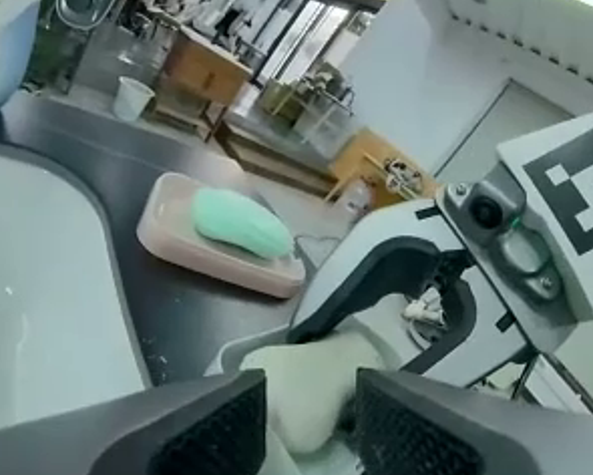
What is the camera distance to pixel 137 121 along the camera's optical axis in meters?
2.098

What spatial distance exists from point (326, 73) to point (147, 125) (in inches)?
108.40

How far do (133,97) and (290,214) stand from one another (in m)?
1.536

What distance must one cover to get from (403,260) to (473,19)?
4372mm

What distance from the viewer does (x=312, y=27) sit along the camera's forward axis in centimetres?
520.4

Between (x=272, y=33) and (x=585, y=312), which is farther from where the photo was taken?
(x=272, y=33)

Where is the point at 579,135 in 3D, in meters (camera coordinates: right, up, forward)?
(0.137, 0.048, 0.108)

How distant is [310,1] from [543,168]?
7074 mm

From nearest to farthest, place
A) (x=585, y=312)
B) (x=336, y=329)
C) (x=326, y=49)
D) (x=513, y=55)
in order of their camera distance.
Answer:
(x=585, y=312), (x=336, y=329), (x=513, y=55), (x=326, y=49)

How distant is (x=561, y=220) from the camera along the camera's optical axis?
10.6cm

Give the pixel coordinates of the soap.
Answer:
(310,405)

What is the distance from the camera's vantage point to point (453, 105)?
332.0 cm

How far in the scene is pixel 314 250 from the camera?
231.4 cm

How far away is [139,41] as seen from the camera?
3.069m

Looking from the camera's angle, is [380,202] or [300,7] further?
[300,7]

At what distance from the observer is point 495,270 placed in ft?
0.433

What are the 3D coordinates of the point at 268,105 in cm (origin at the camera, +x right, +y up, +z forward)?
(-43.8, 198.4, 432.6)

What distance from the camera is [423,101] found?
3.548 meters
